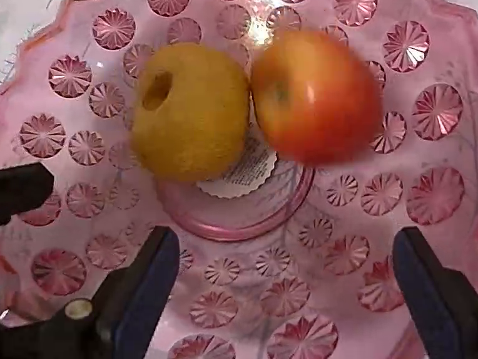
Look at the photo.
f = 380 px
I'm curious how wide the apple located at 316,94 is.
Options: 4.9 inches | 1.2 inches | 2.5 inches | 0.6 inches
2.5 inches
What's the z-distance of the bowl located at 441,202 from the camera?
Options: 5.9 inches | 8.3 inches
5.9 inches
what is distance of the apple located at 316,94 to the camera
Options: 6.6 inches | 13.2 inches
6.6 inches
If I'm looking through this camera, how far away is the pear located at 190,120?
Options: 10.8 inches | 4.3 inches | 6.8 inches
6.8 inches
